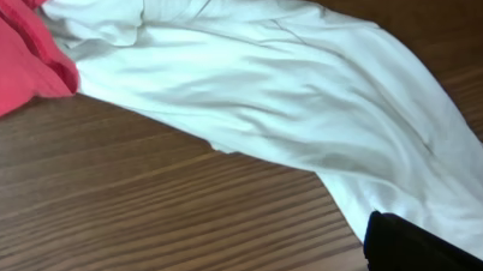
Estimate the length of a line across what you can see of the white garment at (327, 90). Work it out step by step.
Physical size ~ 12.5 cm
Endpoints: (289, 165), (364, 22)
Apparent size = sqrt((364 - 289)**2 + (165 - 22)**2) = 161 px
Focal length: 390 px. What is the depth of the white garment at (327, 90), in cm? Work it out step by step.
Depth = focal length * physical size / apparent size = 390 * 12.5 / 161 = 30.3 cm
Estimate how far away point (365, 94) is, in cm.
29.9
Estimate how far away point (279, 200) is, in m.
0.304
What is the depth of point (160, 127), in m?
0.303
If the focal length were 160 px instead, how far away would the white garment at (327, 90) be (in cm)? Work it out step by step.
Depth = focal length * physical size / apparent size = 160 * 12.5 / 161 = 12.4 cm
